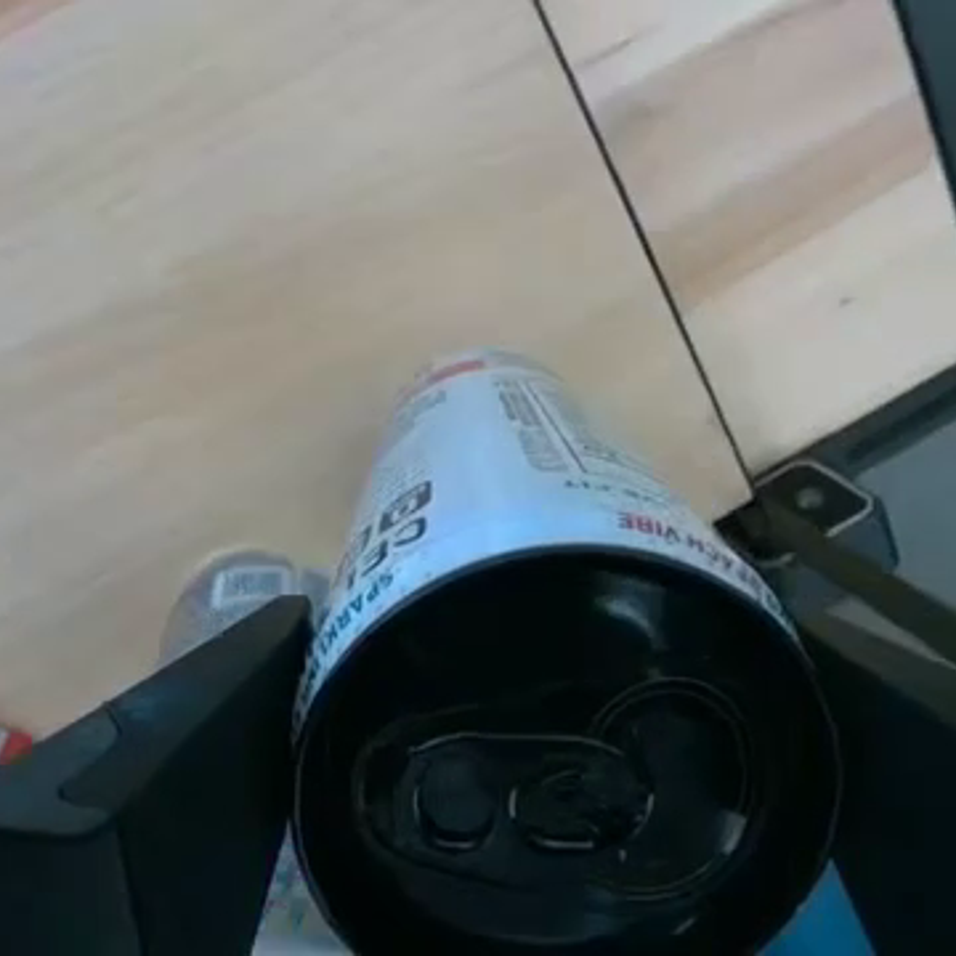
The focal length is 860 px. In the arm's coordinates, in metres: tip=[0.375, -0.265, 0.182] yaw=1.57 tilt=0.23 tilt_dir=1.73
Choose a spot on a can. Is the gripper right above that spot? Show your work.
Can: at (566, 795)
Going straight down, the gripper lands at: (543, 636)
Gap right in the image ~ -0.007 m (as if seen from straight overhead; perspective puts the point's pixel right of the landing spot)
Gap up in the image ~ -0.002 m
Image right, in the arm's axes = (cos(yaw), sin(yaw)) = (cos(1.57), sin(1.57)) = (0.001, 1.000)
Image up, in the arm's axes = (-sin(yaw), cos(yaw)) = (-1.000, 0.001)
Move = gap right * image right + gap up * image up = -0.007 * (0.001, 1.000) + (-0.002) * (-1.000, 0.001) = (0.002, -0.007) m
New position = tip + move = (0.375, -0.265) + (0.002, -0.007) = (0.377, -0.272) m
Distance to move = sqrt(0.002**2 + (-0.007)**2) = 0.007 m
Lined up (within 0.02 m)? 0.007 < 0.02, so yes
